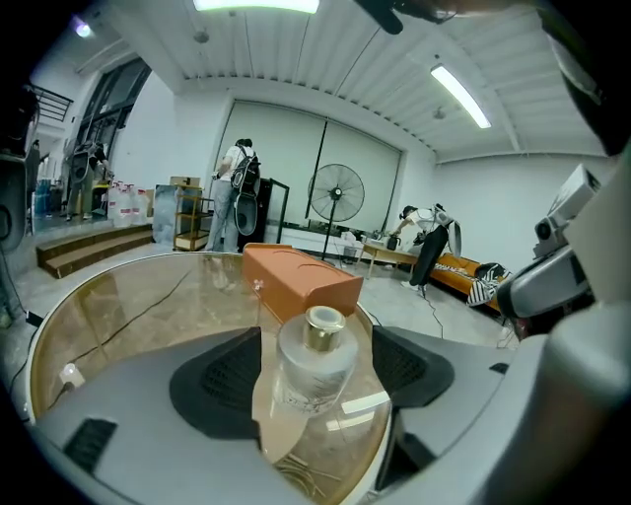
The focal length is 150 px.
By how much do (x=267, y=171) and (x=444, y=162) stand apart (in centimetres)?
401.7

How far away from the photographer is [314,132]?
92.59 inches

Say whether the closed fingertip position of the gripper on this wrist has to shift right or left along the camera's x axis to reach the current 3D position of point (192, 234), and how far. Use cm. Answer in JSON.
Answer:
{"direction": "left", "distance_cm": 154.8}

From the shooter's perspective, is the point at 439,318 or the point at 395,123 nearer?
the point at 439,318

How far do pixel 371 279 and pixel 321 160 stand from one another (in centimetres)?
230.4

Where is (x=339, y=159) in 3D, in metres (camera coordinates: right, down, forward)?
(0.425, -1.864, 2.602)

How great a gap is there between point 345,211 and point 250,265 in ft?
6.616

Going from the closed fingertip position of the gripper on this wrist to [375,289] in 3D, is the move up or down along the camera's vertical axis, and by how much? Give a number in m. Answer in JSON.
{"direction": "down", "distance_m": 0.375}

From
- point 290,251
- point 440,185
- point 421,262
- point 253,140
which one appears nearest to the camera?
point 290,251

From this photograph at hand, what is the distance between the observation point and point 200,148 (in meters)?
1.820

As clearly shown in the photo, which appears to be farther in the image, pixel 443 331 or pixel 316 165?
pixel 316 165

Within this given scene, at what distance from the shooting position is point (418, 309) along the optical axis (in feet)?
4.501

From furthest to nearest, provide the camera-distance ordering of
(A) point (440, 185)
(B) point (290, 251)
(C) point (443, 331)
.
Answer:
(A) point (440, 185) → (C) point (443, 331) → (B) point (290, 251)

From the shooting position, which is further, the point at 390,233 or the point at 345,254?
the point at 345,254

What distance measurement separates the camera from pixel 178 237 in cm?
149.4

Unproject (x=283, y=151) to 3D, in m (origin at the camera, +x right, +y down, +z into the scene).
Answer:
(-0.623, -1.876, 2.351)

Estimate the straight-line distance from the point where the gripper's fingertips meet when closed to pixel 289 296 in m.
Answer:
0.115

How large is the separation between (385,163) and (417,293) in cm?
274.9

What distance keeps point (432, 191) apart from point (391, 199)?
1.211 metres

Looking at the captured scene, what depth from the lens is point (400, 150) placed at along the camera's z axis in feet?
9.062

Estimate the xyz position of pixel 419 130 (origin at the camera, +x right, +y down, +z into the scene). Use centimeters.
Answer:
(212.1, -259.5, 220.7)

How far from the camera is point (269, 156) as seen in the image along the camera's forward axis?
232.8 centimetres

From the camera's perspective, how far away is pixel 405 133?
2.466 m

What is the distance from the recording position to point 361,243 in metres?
3.015

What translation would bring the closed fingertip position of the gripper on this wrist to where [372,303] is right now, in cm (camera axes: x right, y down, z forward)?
(52.0, 42.0, 125.4)

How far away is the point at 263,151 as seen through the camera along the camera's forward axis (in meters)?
2.279

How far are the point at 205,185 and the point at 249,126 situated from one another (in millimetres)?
1346
